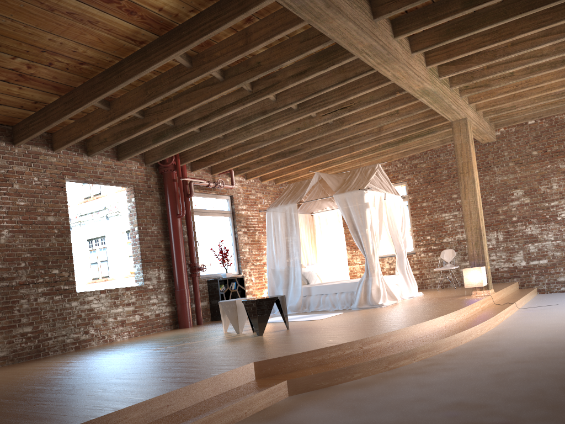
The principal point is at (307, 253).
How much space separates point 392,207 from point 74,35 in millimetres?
6239

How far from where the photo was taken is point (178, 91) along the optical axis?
268 inches

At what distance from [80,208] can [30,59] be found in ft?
78.2

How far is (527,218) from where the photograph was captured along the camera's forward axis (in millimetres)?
10491

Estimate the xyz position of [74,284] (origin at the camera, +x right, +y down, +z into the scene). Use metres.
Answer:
(-3.62, 0.47, 7.57)

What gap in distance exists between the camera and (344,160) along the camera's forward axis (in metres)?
11.4

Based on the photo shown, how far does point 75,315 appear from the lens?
7.54 m

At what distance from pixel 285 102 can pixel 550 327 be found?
15.9 feet

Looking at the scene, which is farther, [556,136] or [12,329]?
[556,136]

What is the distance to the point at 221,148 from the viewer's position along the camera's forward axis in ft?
28.9

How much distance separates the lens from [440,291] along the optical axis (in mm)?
10426

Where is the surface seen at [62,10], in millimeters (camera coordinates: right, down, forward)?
(-2340, -2322, 4635)

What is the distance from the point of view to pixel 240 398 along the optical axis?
3863mm

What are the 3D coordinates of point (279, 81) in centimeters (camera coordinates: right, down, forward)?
(-38, -236, 666)

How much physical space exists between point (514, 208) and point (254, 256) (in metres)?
5.90

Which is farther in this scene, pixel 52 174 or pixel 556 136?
pixel 556 136

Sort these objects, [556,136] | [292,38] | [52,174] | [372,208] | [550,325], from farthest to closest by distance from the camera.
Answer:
[556,136], [372,208], [52,174], [550,325], [292,38]

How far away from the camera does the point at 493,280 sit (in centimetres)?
1090

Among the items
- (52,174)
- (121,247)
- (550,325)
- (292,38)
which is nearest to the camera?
(292,38)

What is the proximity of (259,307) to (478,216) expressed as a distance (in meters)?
4.37

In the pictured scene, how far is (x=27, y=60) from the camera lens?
540 cm

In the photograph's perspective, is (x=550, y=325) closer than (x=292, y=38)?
No

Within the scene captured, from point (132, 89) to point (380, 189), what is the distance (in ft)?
16.2
